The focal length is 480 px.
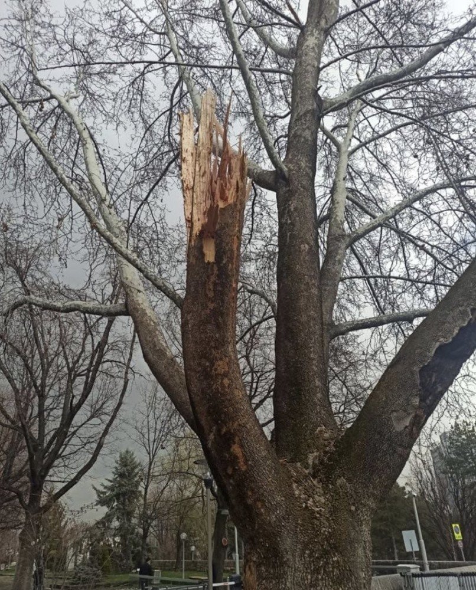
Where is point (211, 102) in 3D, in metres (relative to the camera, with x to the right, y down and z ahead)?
(-0.15, -1.09, 2.74)

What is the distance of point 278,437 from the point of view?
265cm

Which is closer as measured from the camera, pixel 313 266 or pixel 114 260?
pixel 313 266

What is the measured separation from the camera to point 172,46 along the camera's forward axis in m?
5.05

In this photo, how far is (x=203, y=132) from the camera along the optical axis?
8.27ft

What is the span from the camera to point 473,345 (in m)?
2.42

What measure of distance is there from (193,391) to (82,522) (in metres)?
13.4

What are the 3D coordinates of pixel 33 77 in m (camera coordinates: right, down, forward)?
(-2.23, -2.38, 5.28)

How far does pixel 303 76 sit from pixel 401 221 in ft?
10.4

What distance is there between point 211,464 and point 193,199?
4.14ft

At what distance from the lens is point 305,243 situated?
320 centimetres

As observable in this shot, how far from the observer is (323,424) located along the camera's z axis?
8.50ft

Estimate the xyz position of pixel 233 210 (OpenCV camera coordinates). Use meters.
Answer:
(-0.02, -0.40, 2.29)

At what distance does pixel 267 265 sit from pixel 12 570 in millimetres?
46897

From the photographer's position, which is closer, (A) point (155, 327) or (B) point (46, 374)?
(A) point (155, 327)

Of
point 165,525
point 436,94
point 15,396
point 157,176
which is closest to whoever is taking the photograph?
point 436,94

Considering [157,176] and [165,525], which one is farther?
[165,525]

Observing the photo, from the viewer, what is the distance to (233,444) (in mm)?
2109

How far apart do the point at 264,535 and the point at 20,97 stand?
585 centimetres

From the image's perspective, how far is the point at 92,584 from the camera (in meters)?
9.75

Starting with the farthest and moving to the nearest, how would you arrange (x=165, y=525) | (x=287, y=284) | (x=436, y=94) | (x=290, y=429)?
1. (x=165, y=525)
2. (x=436, y=94)
3. (x=287, y=284)
4. (x=290, y=429)

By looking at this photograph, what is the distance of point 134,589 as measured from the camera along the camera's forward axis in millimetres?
16703

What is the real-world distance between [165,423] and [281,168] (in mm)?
15777
